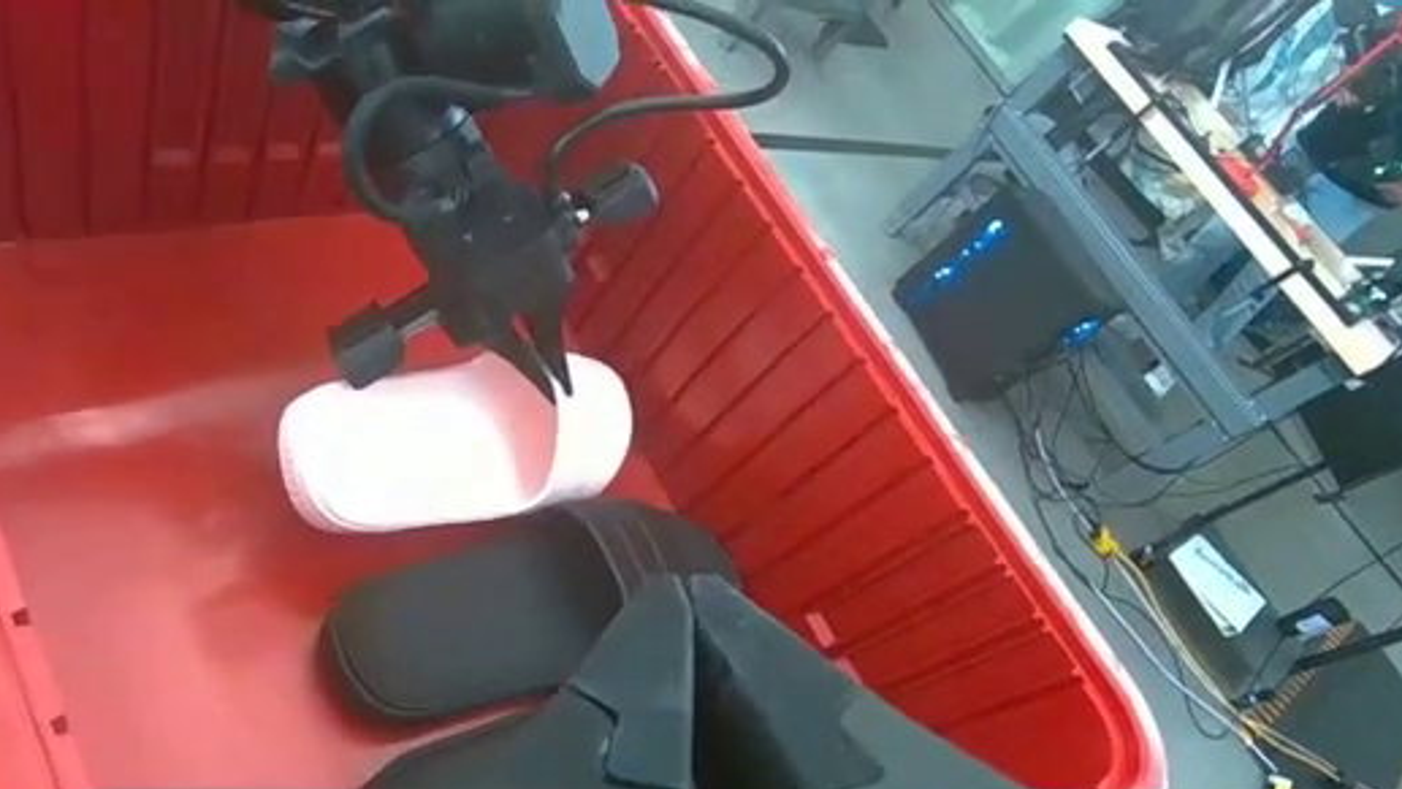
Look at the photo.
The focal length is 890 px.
Q1. Keeping the bin at 88,245 where it is, which way must the pale pink slide at 435,448 be moved to reach it, right or left?
A1. Left.

Q2. Compared with the bin at 88,245, which side is the black slide at 459,635 on in the image, left or right?
A2. Right.

Q3. Is the pale pink slide at 435,448 too wide to fit between gripper fingers opened all the way to 0.19 m? (Y/N)
A3. N.

